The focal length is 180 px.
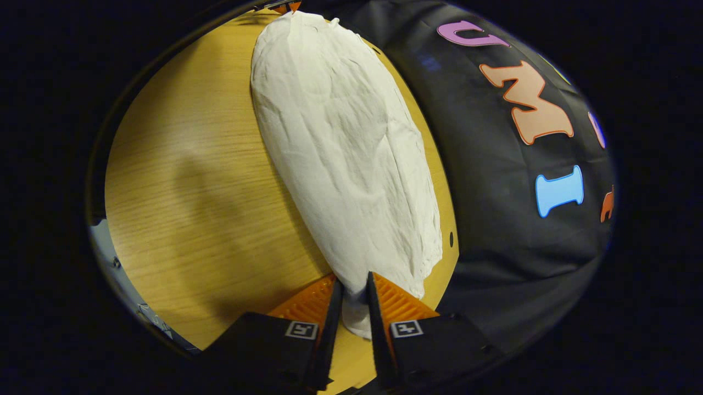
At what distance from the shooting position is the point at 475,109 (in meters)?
0.440

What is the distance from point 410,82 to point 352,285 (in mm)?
791

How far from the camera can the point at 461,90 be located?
0.432 metres

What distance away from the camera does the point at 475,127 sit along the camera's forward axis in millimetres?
472

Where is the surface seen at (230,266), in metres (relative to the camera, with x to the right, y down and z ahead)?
(-0.073, 0.044, 0.080)

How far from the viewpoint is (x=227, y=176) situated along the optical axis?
87 mm

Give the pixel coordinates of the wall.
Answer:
(494, 181)

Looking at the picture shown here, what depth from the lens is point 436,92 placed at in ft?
1.641

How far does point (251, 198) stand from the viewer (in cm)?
9.9

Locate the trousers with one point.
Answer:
(346, 148)

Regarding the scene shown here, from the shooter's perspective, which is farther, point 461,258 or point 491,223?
point 461,258

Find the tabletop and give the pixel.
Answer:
(192, 181)

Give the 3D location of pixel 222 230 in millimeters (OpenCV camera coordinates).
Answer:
(-76, 19, 81)

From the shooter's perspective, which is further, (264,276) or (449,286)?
(449,286)

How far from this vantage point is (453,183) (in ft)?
1.862

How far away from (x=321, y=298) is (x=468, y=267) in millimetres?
793

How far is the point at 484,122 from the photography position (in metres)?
0.444

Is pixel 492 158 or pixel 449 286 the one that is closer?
pixel 492 158

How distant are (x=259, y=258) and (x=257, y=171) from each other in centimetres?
6.4

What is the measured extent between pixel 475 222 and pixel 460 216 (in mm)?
69
